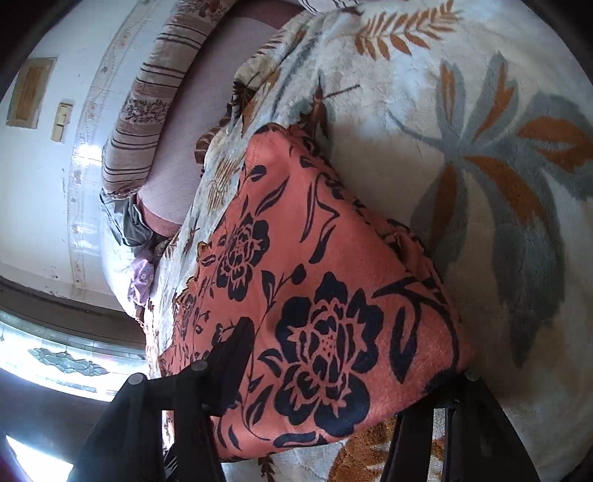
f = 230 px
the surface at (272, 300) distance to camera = 5.5 inches
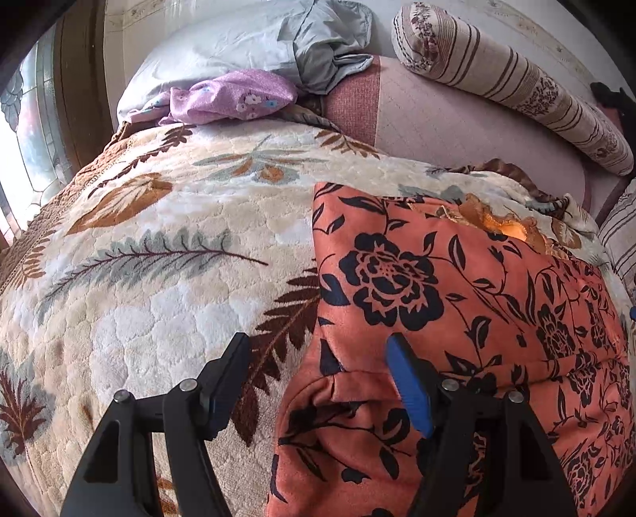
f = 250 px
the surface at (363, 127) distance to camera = 15.0 inches
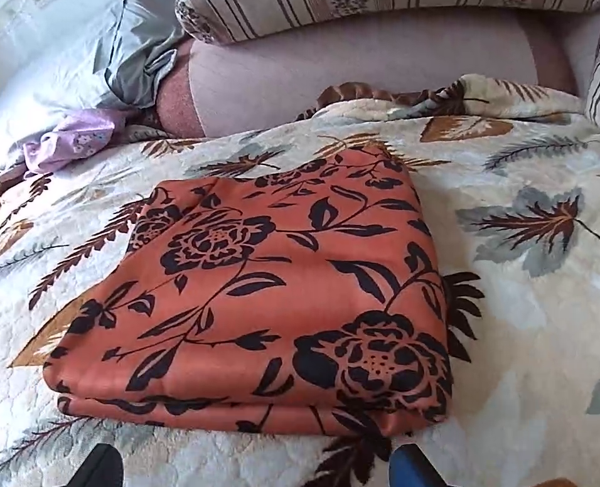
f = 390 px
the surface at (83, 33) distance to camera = 29.4 inches
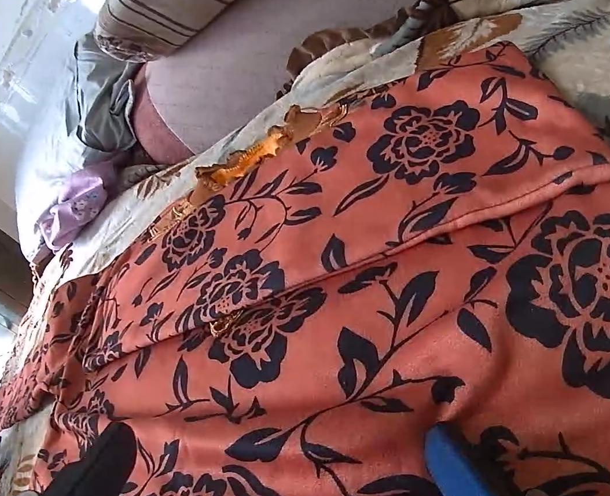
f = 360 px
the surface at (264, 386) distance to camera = 6.2 inches
